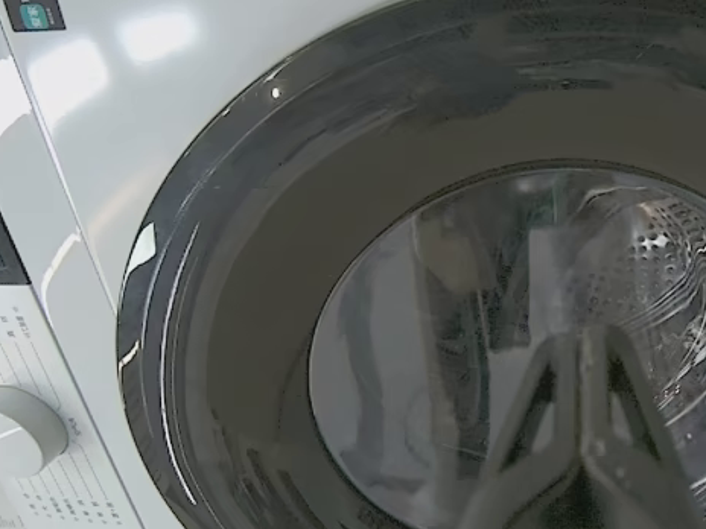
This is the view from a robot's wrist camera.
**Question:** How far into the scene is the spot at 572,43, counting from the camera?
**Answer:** 12.3 in.

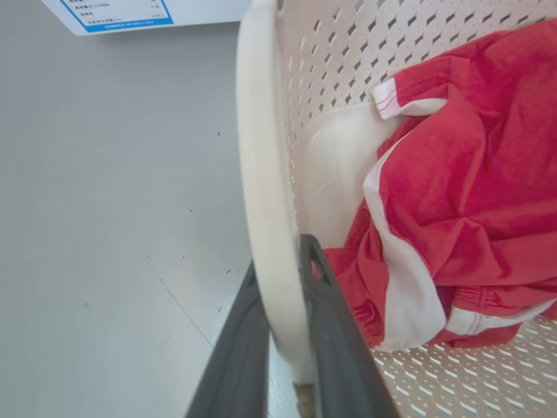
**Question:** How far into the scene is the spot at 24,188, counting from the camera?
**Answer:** 9.2 in.

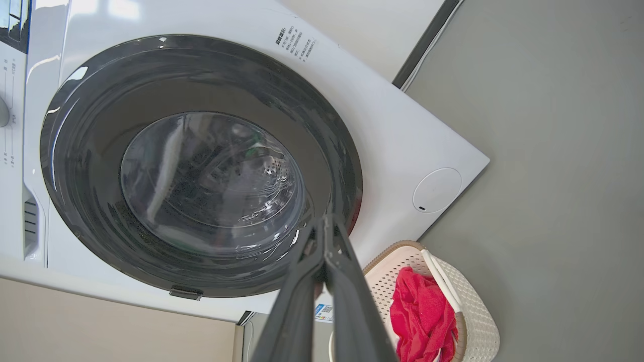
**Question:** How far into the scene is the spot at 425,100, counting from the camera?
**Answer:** 31.0 in.

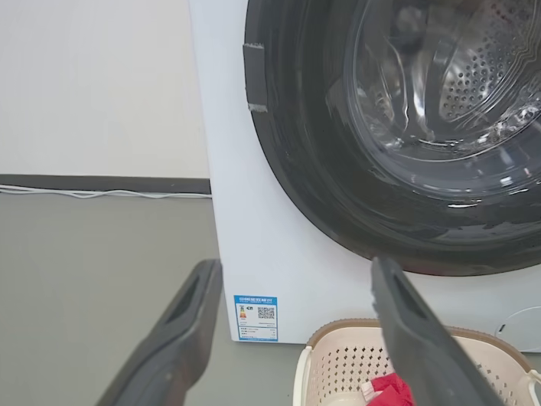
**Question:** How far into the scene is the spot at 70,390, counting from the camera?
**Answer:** 23.6 in.

